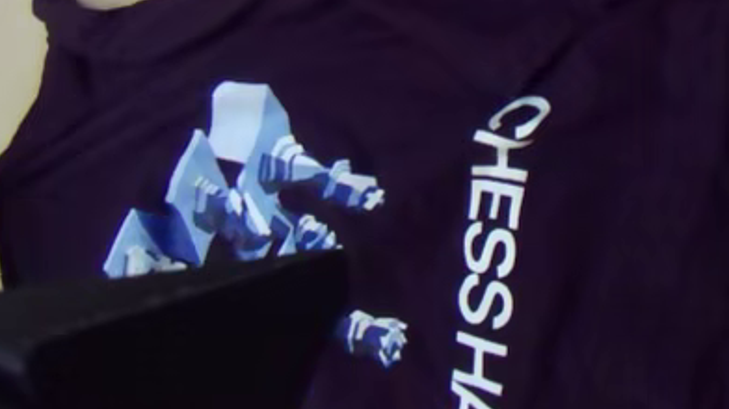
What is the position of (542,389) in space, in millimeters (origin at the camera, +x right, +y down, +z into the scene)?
(69, 79, 252)

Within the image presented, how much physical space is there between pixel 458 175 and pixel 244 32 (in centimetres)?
17.1

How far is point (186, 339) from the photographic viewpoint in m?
0.07

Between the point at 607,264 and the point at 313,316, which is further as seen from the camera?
the point at 607,264

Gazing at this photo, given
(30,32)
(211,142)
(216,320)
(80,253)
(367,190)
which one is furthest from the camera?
(30,32)

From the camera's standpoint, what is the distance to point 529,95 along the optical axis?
0.859 feet

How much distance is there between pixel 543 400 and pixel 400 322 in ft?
0.25

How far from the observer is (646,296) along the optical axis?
0.23m

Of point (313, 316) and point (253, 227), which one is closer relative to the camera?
point (313, 316)

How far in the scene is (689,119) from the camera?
8.71 inches

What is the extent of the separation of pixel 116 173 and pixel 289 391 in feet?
1.29

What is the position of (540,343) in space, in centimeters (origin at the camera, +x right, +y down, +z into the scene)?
(7.0, 5.8, 25.4)

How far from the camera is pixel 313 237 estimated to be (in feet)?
1.07

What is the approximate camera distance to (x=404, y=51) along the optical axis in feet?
0.99

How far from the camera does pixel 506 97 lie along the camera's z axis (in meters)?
0.27

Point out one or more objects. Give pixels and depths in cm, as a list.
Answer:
- shirt (648, 238): 23.1 cm

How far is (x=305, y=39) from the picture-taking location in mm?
340

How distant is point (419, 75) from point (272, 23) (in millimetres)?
109
